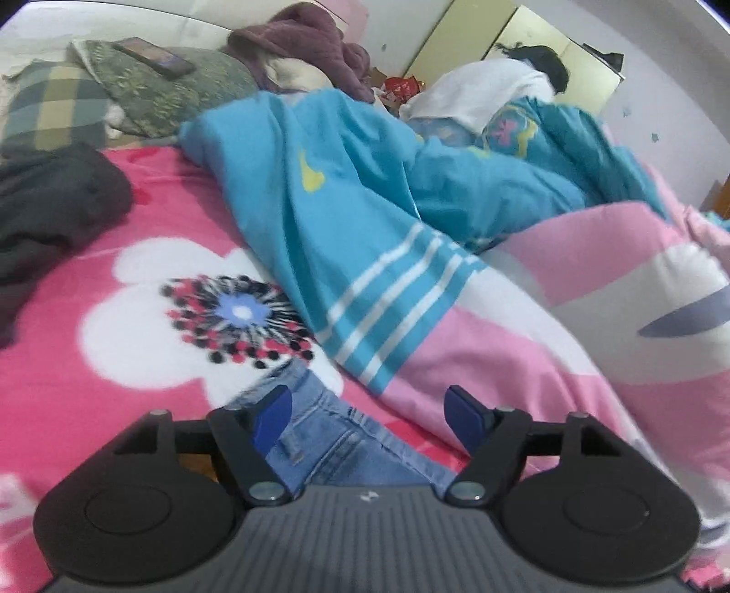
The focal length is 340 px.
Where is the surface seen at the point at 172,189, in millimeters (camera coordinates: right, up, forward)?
(-234, 146, 340)

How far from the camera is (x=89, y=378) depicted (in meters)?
0.16

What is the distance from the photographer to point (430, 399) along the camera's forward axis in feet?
0.89

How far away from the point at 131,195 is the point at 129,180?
1.4 cm

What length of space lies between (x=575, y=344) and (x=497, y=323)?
3.47 inches

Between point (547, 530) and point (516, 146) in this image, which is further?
point (516, 146)

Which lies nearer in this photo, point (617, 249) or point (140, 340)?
point (140, 340)

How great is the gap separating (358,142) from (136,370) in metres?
0.39

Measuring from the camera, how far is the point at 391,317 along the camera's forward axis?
281 millimetres

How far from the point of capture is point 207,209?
347 mm

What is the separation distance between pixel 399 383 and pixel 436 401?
0.111 feet

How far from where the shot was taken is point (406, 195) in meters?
0.43

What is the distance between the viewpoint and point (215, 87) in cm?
45.5

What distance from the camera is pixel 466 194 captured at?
0.44 m

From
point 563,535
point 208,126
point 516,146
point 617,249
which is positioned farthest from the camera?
point 516,146

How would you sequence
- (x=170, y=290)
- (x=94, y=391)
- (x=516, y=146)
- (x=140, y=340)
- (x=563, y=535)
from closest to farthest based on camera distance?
1. (x=563, y=535)
2. (x=94, y=391)
3. (x=140, y=340)
4. (x=170, y=290)
5. (x=516, y=146)

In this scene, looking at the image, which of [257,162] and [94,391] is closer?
[94,391]

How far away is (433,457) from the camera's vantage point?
261 mm

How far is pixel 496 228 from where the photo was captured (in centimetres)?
45.4

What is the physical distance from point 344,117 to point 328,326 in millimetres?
318

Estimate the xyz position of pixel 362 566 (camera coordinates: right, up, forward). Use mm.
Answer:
(-1, -40, 43)

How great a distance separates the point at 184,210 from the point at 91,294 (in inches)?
6.32

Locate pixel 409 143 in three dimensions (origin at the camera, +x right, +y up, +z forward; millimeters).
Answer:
(59, 236, 436)
